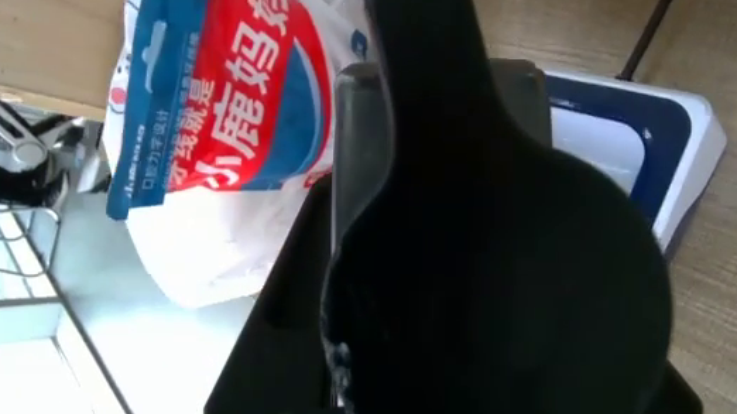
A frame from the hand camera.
Input: Report the depth value at the spot at (x=92, y=373). Reply in plain English.
Output: I'd estimate 2176 millimeters.
Input: Judge whether the spot at (x=228, y=7) lies more than 400 millimeters away from the camera.
Output: no
Input: Please report the distance between the lens and the spot at (x=528, y=30). Reply in plain English.
Output: About 246 millimeters.
